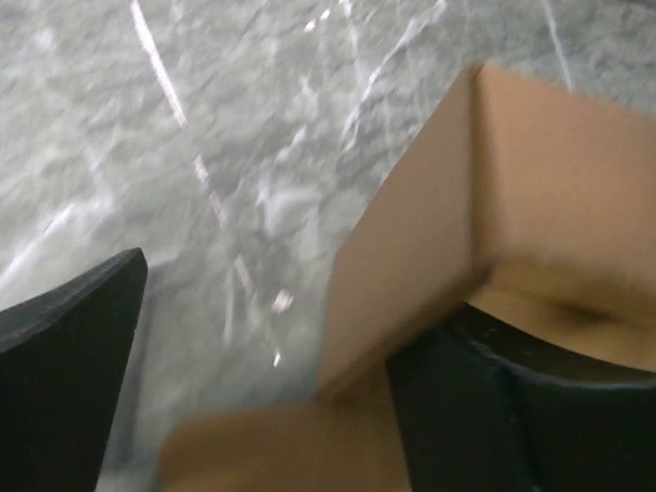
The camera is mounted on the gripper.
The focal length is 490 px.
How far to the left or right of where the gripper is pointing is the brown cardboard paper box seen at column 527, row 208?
Right: 49 mm.
